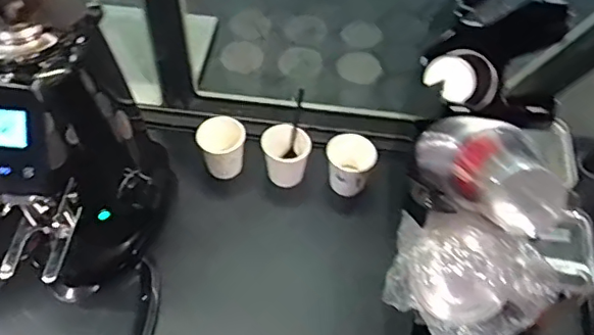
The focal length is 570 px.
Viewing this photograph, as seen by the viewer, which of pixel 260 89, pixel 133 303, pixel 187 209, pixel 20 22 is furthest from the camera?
pixel 260 89

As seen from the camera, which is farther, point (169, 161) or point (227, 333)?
point (169, 161)

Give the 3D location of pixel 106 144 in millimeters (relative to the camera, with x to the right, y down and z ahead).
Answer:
(-242, -29, 724)

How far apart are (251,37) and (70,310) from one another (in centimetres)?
52.1

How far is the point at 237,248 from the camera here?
838mm

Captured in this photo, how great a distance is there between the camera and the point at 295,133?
0.86 metres

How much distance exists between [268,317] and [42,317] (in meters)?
0.30

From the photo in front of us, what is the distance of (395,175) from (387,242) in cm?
12.0

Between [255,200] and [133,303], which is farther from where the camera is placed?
[255,200]

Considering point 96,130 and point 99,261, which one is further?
point 99,261

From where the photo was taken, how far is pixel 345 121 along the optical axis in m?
0.95

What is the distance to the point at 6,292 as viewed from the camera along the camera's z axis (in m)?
0.77

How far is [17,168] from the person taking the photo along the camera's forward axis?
58.5cm

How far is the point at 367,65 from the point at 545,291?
0.52m

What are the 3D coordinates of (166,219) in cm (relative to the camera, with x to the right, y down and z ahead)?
(-19.7, 7.8, 86.1)

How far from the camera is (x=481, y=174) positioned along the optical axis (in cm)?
52.0

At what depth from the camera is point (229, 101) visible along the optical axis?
3.167 ft

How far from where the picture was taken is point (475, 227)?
554 mm

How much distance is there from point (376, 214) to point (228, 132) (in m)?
0.26

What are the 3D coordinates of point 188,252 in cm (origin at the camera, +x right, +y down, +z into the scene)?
(-15.8, 12.4, 83.0)

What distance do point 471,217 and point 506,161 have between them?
77 millimetres

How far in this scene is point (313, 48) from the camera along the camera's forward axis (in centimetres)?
95.1

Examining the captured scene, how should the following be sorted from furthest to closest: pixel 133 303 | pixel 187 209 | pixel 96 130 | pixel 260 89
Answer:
pixel 260 89
pixel 187 209
pixel 133 303
pixel 96 130
